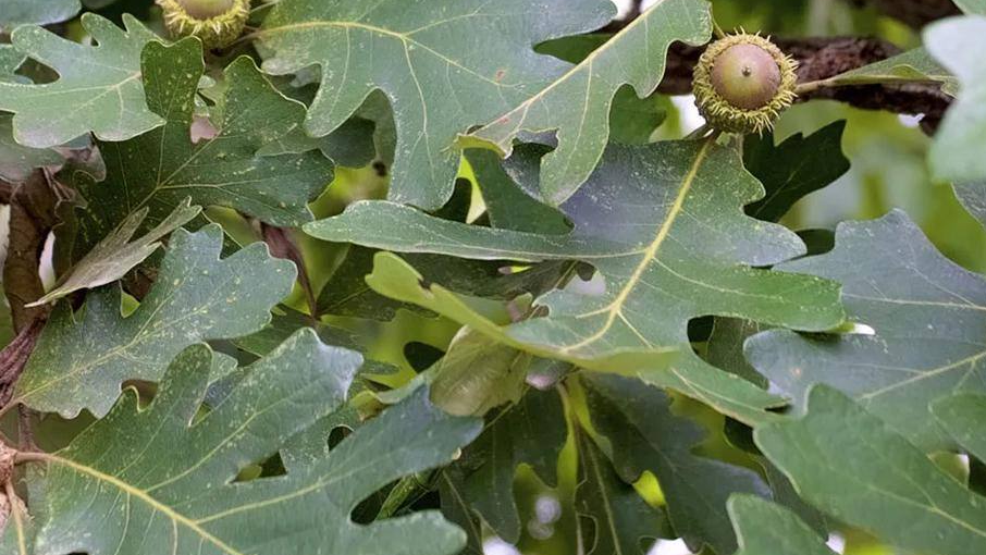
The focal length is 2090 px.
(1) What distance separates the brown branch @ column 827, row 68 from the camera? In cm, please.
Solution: That's 58.5 centimeters.
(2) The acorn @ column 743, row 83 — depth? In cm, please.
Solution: Looks like 53.1 centimeters.
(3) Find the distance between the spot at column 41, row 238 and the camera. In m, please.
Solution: Looks like 0.539 meters.
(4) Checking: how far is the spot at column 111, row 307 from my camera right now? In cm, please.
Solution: It's about 49.9 centimeters away.
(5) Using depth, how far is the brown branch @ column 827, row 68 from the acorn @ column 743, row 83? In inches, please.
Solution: Looks like 2.4 inches.
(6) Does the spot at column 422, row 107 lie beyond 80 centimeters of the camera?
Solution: nope
